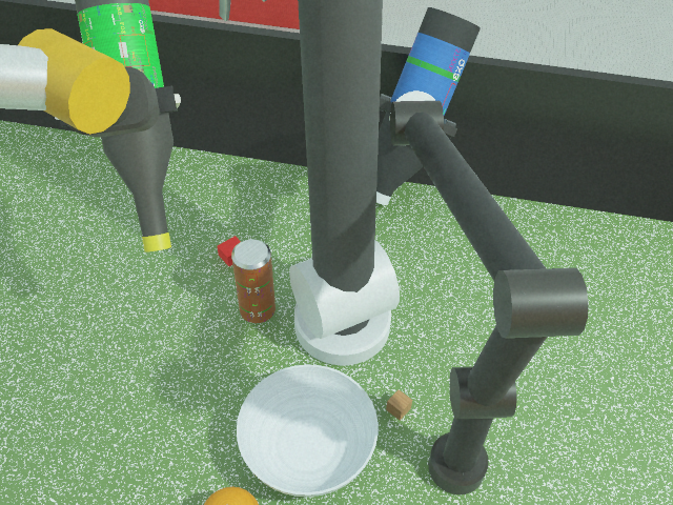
Question: I'd like the distance from the camera to the cube at (399,404). In cm, please. No need to be exact. Reply in plain English.
Answer: 96 centimeters or so.

Question: is the bottle at (430,76) nearer to camera compared to the spot at pixel (372,162)
Write 1 for yes and 0 for no.
Answer: 0

Question: what's the real distance the bottle at (430,76) to the can at (253,280)
In cm, please. No need to be exact. Reply in plain English.
Answer: Close to 42 centimeters.

